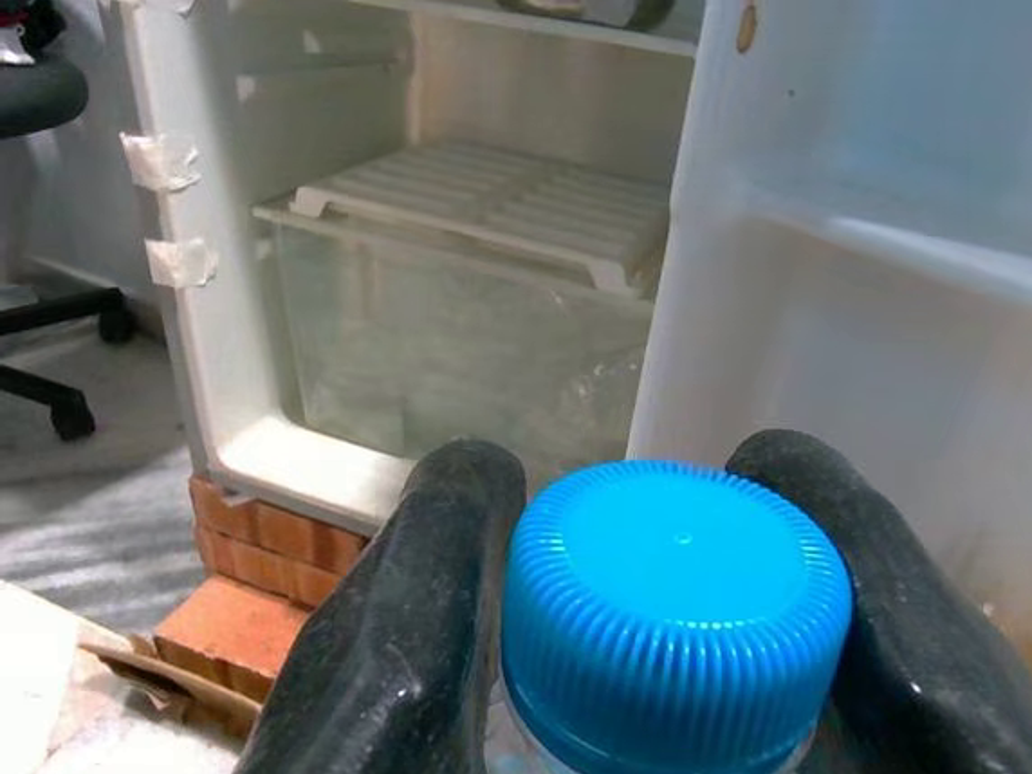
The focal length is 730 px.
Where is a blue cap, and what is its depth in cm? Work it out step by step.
Position in the image: (675, 619)
Endpoints: (504, 603), (837, 658)
Size in pixels = √((837 − 504)² + (658 − 603)²) = 338 px
Actual size ≈ 3.0 cm
Distance = focal length × actual size ÷ size in pixels = 730 × 3.0 ÷ 338 = 6.5 cm
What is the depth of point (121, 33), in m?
0.510
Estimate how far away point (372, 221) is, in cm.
62.2
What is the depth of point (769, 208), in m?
0.292
